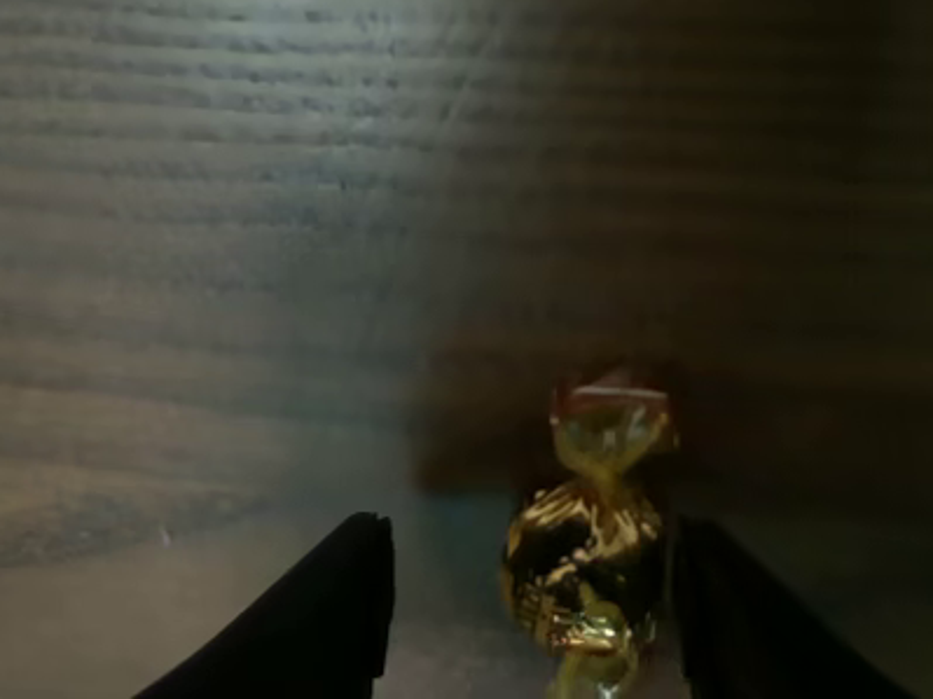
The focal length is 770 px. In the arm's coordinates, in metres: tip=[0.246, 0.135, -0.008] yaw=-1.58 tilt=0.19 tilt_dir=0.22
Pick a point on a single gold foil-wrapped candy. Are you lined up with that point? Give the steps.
Single gold foil-wrapped candy: pixel (590, 545)
Going straight down, the gripper lands at: (545, 520)
Gap right in the image ≈ 0.005 m
Gap up in the image ≈ 0.004 m
Image right, in the arm's axes = (cos(yaw), sin(yaw)) = (cos(-1.58), sin(-1.58)) = (-0.009, -1.000)
Image up, in the arm's axes = (-sin(yaw), cos(yaw)) = (1.000, -0.009)
Move = gap right × image right + gap up × image up = 0.005 × (-0.009, -1.000) + 0.004 × (1.000, -0.009) = (0.004, -0.005) m
New position = tip + move = (0.246, 0.135) + (0.004, -0.005) = (0.250, 0.130) m
Length of the move = √(0.004² + (-0.005)²) = 0.006 m
Lined up (within 0.02 m)? 0.006 < 0.02, so yes
